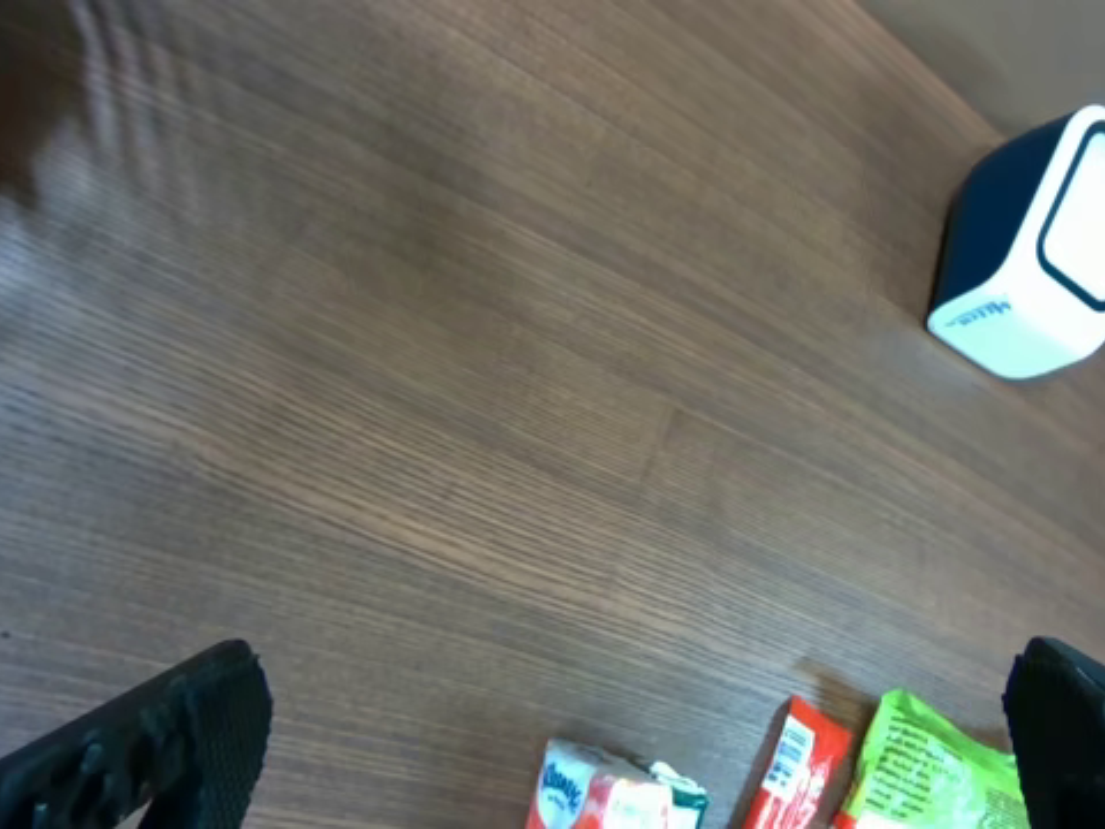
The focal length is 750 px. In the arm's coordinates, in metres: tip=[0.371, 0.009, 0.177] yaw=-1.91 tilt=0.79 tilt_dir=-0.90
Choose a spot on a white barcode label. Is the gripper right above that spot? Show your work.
White barcode label: pixel (795, 740)
Going straight down, the gripper lands at: (377, 602)
Error right in the image ≈ 0.184 m
Error up in the image ≈ -0.064 m
Image right, in the arm's axes = (cos(yaw), sin(yaw)) = (cos(-1.91), sin(-1.91)) = (-0.333, -0.943)
Image up, in the arm's axes = (-sin(yaw), cos(yaw)) = (0.943, -0.333)
Move = error right · image right + error up · image up = 0.184 · (-0.333, -0.943) + (-0.064) · (0.943, -0.333) = (-0.122, -0.152) m
New position = tip + move = (0.371, 0.009) + (-0.122, -0.152) = (0.249, -0.143) m
Distance to move = √((-0.122)² + (-0.152)²) = 0.195 m
Lined up (within 0.02 m)? 0.195 ≥ 0.02, so no
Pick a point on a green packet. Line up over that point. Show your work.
Green packet: pixel (933, 781)
Going straight down, the gripper lands at: (377, 602)
Error right in the image ≈ 0.248 m
Error up in the image ≈ -0.084 m
Image right, in the arm's axes = (cos(yaw), sin(yaw)) = (cos(-1.91), sin(-1.91)) = (-0.333, -0.943)
Image up, in the arm's axes = (-sin(yaw), cos(yaw)) = (0.943, -0.333)
Move = error right · image right + error up · image up = 0.248 · (-0.333, -0.943) + (-0.084) · (0.943, -0.333) = (-0.162, -0.206) m
New position = tip + move = (0.371, 0.009) + (-0.162, -0.206) = (0.209, -0.197) m
Distance to move = √((-0.162)² + (-0.206)²) = 0.262 m
Lined up before moving (within 0.02 m)? 0.262 ≥ 0.02, so no
